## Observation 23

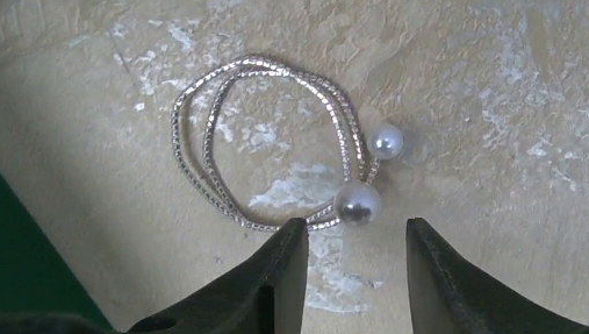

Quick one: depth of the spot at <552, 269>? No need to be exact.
17 centimetres

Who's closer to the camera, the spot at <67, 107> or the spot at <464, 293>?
the spot at <464, 293>

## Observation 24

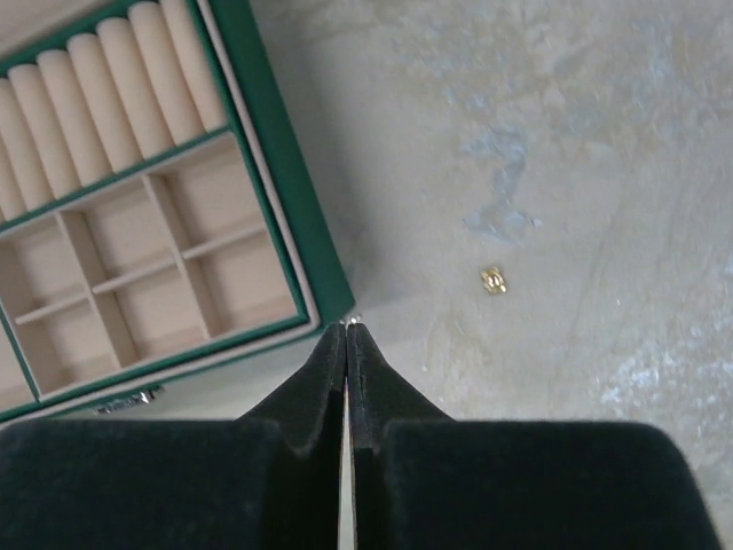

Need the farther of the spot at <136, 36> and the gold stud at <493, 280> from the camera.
the gold stud at <493, 280>

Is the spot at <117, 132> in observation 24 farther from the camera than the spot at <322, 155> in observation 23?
yep

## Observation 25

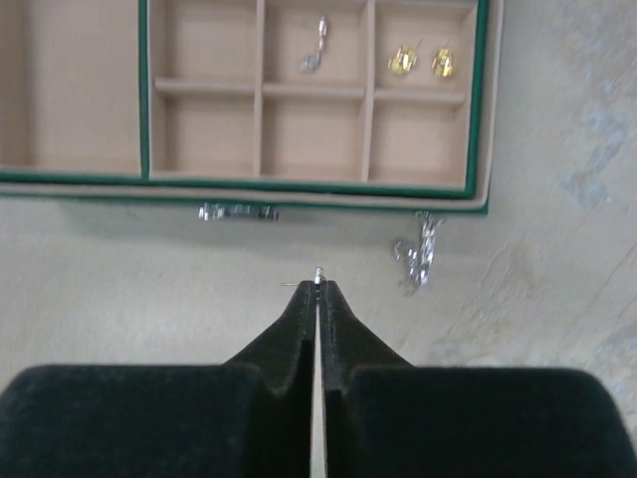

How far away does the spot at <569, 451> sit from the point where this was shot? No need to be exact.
3 centimetres

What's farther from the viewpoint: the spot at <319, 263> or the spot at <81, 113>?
the spot at <319, 263>

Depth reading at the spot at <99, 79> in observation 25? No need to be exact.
20 centimetres

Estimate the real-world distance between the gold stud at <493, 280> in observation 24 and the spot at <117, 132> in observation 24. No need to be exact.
19 centimetres

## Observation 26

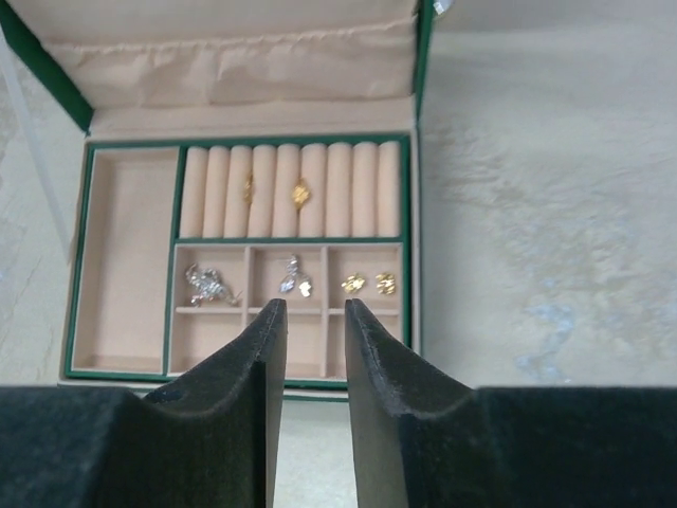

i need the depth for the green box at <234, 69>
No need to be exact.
27 centimetres

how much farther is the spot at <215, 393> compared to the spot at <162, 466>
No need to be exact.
3 centimetres

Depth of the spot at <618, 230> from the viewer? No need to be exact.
33 centimetres

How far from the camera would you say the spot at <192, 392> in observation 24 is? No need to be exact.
29 centimetres

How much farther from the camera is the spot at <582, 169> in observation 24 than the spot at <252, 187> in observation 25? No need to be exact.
5 centimetres

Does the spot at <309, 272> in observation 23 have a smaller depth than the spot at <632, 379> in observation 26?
yep

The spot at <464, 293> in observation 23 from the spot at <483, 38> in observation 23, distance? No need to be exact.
9 centimetres

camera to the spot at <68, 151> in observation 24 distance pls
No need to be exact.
22 centimetres

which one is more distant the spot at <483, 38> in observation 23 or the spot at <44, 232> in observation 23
the spot at <44, 232> in observation 23

